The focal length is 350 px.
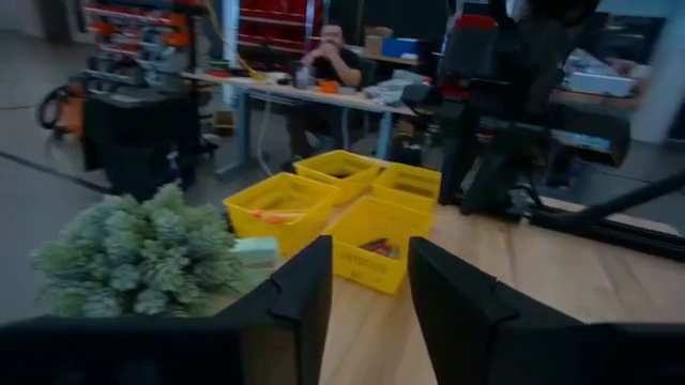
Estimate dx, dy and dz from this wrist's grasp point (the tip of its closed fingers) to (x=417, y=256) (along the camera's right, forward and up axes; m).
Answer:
(0.010, -0.015, 0.003)

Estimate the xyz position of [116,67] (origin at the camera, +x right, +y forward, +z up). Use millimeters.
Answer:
(-1791, 2686, 1001)

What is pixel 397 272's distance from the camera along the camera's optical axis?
1.314 feet

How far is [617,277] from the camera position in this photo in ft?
1.69

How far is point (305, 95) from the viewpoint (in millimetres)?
2251

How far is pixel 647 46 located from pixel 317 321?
566.4 cm

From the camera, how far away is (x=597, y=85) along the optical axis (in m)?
1.98

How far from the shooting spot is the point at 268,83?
237.1 cm

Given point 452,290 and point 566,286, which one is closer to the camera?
point 452,290

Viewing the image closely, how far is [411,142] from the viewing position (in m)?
3.49

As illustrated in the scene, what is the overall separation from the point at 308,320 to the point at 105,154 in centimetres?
235.2

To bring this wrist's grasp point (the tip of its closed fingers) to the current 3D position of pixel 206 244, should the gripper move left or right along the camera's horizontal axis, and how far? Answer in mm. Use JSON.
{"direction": "left", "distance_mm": 117}

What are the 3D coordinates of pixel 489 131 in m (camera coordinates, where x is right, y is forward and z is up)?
(0.121, 0.289, 0.054)

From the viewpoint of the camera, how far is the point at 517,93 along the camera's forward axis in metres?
0.27

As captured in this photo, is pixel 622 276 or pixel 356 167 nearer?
pixel 622 276

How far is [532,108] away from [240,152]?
9.589 ft

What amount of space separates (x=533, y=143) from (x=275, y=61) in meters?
3.06

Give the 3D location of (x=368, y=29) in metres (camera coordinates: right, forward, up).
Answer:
(0.299, 4.307, 2.076)

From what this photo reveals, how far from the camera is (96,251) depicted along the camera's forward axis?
241 millimetres

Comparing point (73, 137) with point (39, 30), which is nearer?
point (73, 137)

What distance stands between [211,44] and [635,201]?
2.96m

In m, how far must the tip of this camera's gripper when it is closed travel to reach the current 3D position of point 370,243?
0.41

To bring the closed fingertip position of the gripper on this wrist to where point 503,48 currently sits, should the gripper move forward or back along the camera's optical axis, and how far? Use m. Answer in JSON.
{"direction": "forward", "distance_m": 0.124}

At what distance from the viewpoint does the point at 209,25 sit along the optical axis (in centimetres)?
271.2

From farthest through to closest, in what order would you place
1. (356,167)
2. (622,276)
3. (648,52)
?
1. (648,52)
2. (356,167)
3. (622,276)

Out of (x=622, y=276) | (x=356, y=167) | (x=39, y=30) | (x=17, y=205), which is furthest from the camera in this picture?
(x=39, y=30)

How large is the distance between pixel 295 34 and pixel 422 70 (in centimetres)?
164.0
